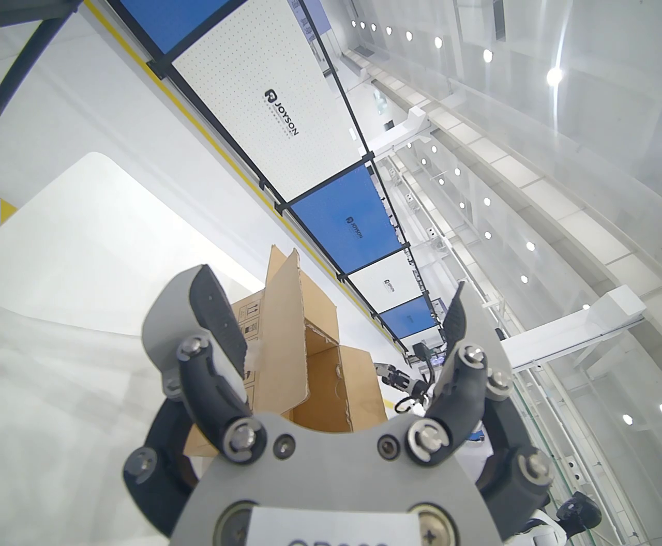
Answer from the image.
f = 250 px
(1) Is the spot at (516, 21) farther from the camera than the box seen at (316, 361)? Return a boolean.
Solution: true
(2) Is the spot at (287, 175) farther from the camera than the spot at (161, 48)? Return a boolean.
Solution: true
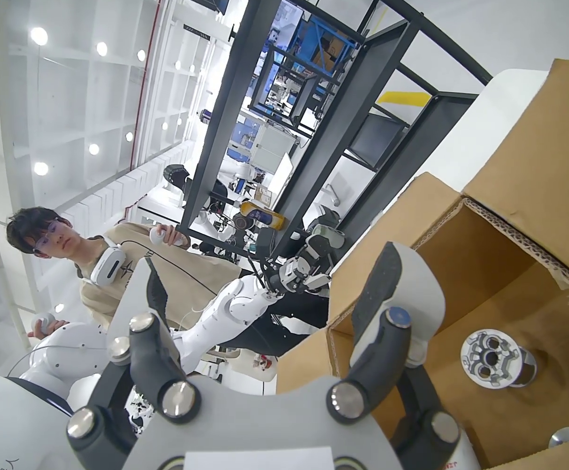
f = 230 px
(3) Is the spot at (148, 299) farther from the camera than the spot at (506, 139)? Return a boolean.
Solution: false
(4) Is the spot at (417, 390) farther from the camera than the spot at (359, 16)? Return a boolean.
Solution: false
